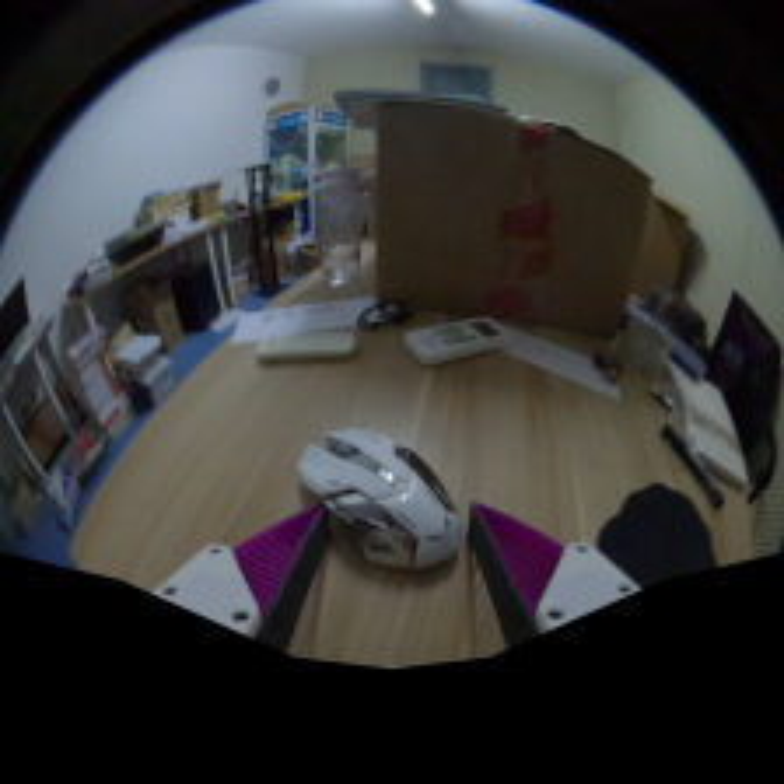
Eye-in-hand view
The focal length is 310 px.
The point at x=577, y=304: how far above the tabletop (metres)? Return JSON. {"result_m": 0.049}
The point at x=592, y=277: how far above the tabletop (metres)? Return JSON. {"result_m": 0.100}
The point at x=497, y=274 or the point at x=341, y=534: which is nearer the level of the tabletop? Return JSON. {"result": "point at x=341, y=534"}
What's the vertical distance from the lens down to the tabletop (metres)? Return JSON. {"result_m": 0.196}
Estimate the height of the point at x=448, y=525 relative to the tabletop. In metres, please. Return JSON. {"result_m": 0.029}
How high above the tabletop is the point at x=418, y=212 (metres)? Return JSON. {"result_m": 0.149}
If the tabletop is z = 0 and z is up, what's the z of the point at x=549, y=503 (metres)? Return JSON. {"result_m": 0.000}
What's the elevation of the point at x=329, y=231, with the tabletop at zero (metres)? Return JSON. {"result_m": 0.103}
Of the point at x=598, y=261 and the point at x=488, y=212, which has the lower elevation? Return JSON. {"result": "point at x=598, y=261"}
